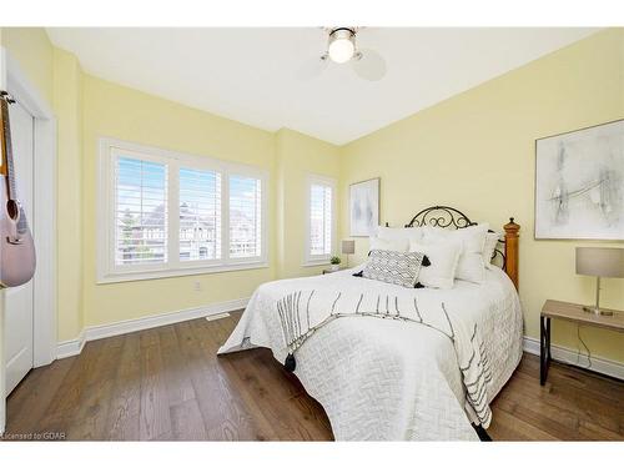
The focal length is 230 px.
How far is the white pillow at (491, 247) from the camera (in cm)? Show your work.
Edge pixels: (497, 232), (486, 266)
Actual size: about 33.0 cm
Size in pixels = sqrt((497 - 486)^2 + (266 - 232)^2) = 36 px
Distance from the camera = focal length * actual size / size in pixels = 230 * 33.0 / 36 = 210.8 cm
